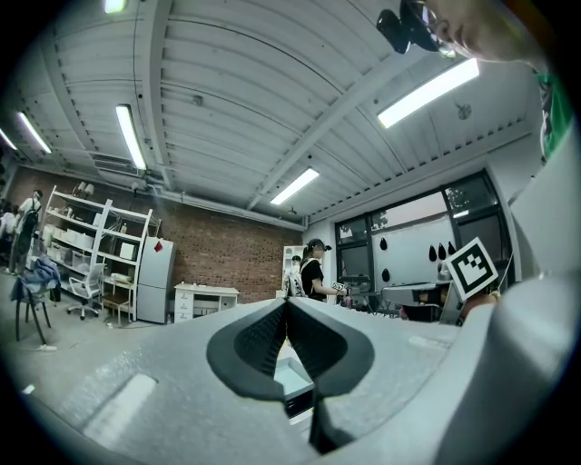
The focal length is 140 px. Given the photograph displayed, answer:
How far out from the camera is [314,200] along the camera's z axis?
334.2 centimetres

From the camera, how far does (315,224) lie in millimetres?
4108

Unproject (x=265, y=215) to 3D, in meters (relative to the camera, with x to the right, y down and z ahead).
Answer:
(-0.575, -0.385, 3.543)

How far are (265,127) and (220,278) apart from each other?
3.154 meters

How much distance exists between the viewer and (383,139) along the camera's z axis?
151.0cm

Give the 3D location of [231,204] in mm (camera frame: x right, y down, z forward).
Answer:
(-1549, -716, 3651)

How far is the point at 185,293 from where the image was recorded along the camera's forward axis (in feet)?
6.804

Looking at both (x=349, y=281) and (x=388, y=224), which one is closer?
(x=388, y=224)

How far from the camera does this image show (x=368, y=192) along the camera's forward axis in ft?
8.962

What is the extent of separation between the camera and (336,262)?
11.526 feet

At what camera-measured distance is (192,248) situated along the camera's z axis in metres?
2.771

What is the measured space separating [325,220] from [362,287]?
2008 mm

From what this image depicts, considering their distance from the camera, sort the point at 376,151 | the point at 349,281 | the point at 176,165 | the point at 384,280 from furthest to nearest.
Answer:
the point at 349,281 > the point at 384,280 > the point at 176,165 > the point at 376,151

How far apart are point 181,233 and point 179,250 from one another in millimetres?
376

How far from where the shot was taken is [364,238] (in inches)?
123.17

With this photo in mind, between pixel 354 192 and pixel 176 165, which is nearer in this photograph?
pixel 176 165

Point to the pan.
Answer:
[292,372]

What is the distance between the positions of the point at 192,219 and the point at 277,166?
2.341 metres
